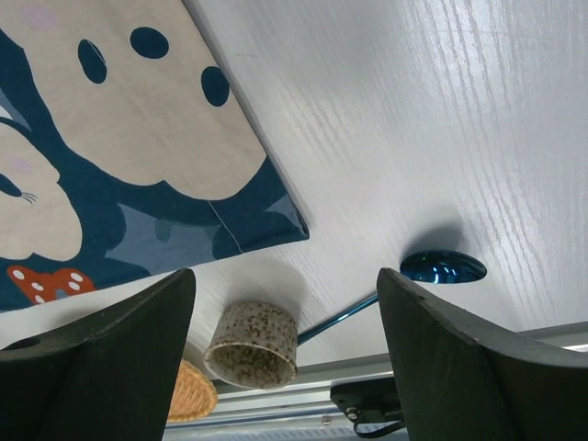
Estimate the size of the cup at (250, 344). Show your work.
Physical span ≈ 6.5 cm
Opposite edges: (209, 344), (297, 344)
Span in the image = 297 - 209 = 88 px
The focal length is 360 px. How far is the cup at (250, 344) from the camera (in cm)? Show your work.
Depth = focal length · physical span / span in the image = 360 · 6.5 / 88 = 26.6 cm
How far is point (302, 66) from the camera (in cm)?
16.1
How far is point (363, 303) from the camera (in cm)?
26.5
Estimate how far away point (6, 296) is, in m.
0.313
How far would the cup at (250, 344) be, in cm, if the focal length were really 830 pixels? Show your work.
Depth = focal length · physical span / span in the image = 830 · 6.5 / 88 = 61.3 cm
